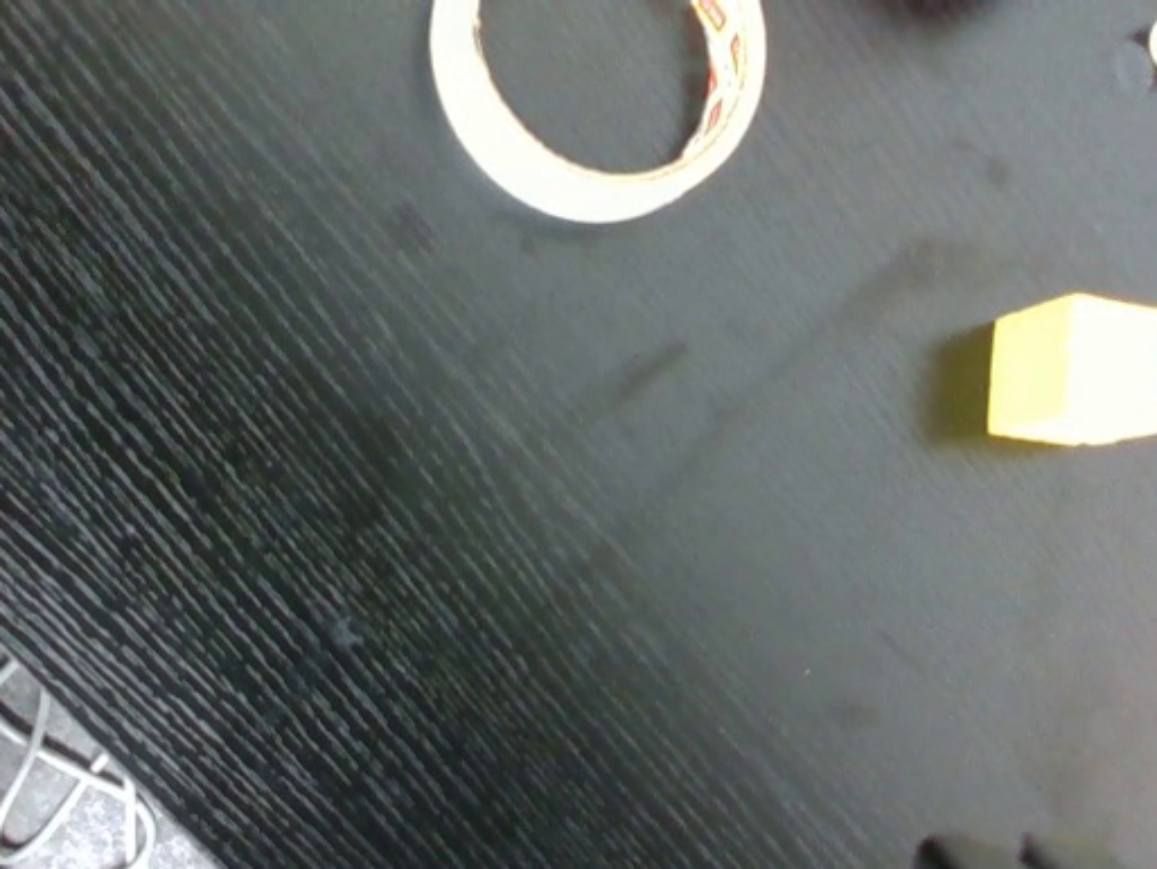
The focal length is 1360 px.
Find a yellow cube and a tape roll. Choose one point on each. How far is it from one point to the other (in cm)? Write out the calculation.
Yellow cube: at (1079, 362), depth ≈ 40.9 cm
Tape roll: at (555, 186), depth ≈ 38.5 cm
Offset across the image ≈ 16.4 cm
Depth offset = 40.9 − 38.5 = 2.4 cm
Distance = √(offset across the image² + depth offset²) = √(16.4² + 2.4²) = 16.6 cm
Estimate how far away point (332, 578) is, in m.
0.37
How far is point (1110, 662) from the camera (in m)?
0.45
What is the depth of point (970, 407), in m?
0.44
